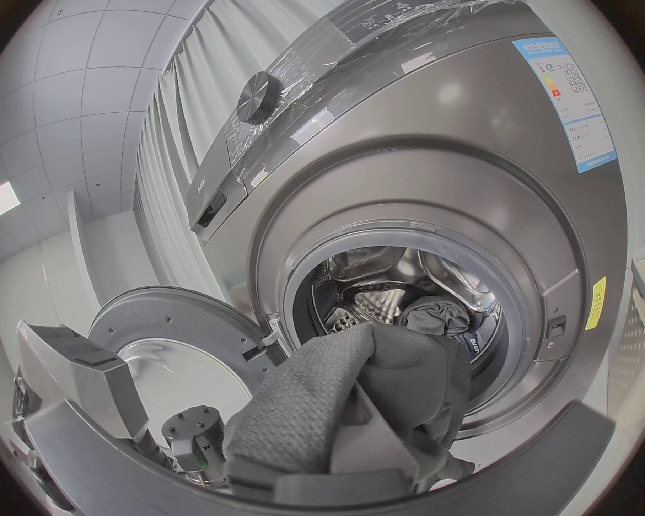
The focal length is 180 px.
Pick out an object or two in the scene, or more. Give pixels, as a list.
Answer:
- grey garment (306,390)

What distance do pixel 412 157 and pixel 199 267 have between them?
59.60 inches

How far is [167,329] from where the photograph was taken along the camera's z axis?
0.232 meters

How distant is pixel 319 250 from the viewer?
0.202 metres

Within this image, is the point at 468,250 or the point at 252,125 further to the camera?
the point at 252,125

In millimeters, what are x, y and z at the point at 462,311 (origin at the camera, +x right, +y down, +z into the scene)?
(278, 105, 308)

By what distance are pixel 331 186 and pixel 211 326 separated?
0.901ft

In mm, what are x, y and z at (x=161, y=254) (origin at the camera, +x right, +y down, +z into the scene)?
(-1878, -33, 1713)

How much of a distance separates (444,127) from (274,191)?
175mm

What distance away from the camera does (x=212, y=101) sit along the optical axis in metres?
0.833

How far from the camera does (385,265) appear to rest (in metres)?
0.475

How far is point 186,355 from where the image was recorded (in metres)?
0.239

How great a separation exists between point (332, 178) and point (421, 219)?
0.089 meters

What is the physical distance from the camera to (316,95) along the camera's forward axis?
131mm

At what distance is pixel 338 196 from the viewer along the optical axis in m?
0.173

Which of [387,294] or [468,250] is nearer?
[468,250]

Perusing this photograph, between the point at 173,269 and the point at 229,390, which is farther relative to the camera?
the point at 173,269

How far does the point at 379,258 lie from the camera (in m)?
0.479
